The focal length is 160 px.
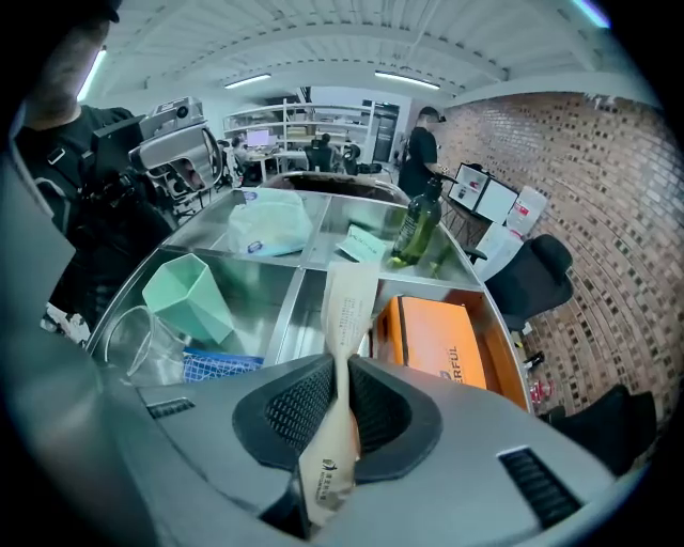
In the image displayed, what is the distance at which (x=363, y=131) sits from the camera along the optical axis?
4837 mm

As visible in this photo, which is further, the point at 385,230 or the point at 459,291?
the point at 385,230

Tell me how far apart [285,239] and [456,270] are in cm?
34.5

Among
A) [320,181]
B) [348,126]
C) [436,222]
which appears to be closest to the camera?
[436,222]

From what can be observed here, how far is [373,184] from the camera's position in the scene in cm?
63.2

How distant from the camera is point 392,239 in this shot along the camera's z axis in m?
0.425

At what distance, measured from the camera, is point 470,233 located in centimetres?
235.3

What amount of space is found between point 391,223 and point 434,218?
0.131 meters

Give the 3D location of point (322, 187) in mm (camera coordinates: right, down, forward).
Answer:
(-48, -373, 655)

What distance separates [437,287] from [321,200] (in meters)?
0.291

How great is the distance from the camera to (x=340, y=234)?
1.321 ft

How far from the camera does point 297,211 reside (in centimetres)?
28.7

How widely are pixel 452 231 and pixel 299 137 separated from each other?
6052 mm

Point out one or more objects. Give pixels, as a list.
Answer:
- thin paper packet (347, 311)

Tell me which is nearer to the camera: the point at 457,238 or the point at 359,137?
the point at 457,238

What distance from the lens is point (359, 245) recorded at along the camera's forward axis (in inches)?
14.16

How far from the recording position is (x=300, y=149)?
5.253 m

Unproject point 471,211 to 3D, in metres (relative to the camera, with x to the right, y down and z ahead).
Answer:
(2.330, -1.041, 2.125)
